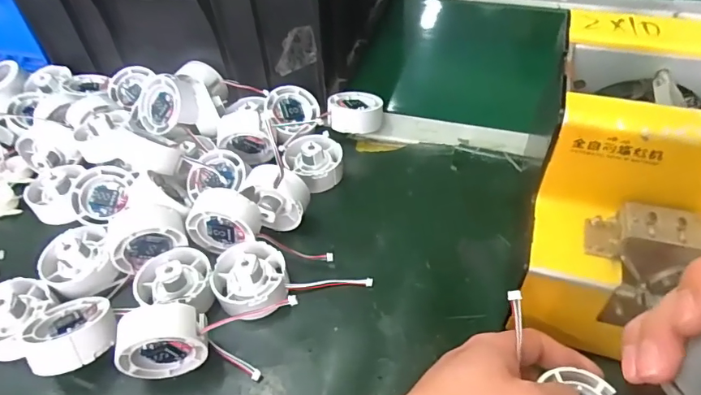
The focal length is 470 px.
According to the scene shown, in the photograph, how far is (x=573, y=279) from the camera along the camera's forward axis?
261 mm

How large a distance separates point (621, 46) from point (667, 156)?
0.09 m

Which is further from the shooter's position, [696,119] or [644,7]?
[644,7]

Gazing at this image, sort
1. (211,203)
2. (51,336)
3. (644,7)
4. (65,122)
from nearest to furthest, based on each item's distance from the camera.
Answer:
(51,336) → (211,203) → (65,122) → (644,7)

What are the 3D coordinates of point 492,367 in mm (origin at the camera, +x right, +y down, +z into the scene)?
(68, 82, 225)

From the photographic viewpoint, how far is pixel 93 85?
51.0cm

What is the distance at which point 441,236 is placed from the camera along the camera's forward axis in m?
0.38

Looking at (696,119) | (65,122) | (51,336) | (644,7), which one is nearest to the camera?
(696,119)

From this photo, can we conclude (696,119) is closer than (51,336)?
Yes

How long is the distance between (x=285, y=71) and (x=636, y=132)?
1.070ft

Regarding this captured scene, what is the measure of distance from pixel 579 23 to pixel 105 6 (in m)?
0.43

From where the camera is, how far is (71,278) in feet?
1.17

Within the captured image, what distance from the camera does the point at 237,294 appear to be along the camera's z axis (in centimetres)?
34.3

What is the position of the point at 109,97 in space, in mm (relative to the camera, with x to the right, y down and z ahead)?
(-249, -103, 485)

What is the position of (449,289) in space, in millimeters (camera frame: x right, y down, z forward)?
(73, 68, 348)

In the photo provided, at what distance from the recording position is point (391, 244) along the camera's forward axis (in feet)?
1.25

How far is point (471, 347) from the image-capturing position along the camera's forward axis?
0.24 m

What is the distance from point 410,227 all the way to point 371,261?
4.7 cm

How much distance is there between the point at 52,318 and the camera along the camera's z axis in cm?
32.2

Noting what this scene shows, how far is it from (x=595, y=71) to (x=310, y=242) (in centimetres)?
24.3

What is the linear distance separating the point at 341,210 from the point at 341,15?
0.23 meters

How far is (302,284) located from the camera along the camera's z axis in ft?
1.17

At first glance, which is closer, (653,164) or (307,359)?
(653,164)
